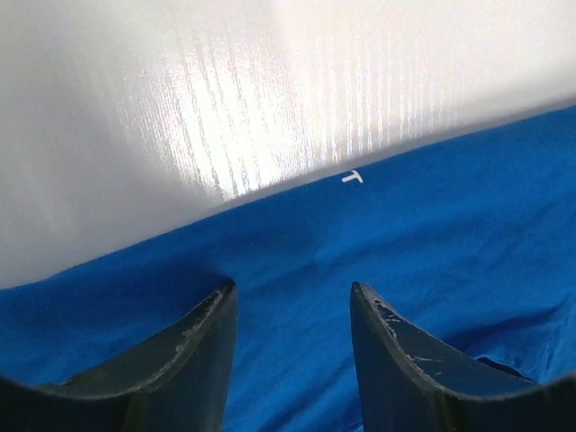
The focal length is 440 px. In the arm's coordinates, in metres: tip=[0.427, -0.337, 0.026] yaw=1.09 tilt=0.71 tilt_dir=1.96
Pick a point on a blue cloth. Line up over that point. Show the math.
Blue cloth: at (510, 238)
Going straight down, the gripper lands at: (284, 280)
Gap right in the picture ≈ 0.107 m
Gap up in the picture ≈ -0.003 m
Picture right, in the arm's axes = (cos(yaw), sin(yaw)) = (cos(1.09), sin(1.09)) = (0.462, 0.887)
Picture up, in the arm's axes = (-sin(yaw), cos(yaw)) = (-0.887, 0.462)
Move = gap right × picture right + gap up × picture up = 0.107 × (0.462, 0.887) + (-0.003) × (-0.887, 0.462) = (0.052, 0.094) m
Target = tip + move = (0.427, -0.337) + (0.052, 0.094) = (0.479, -0.243) m
Distance to move = √(0.052² + 0.094²) = 0.107 m
Lined up already (within 0.02 m)? 0.107 ≥ 0.02, so no
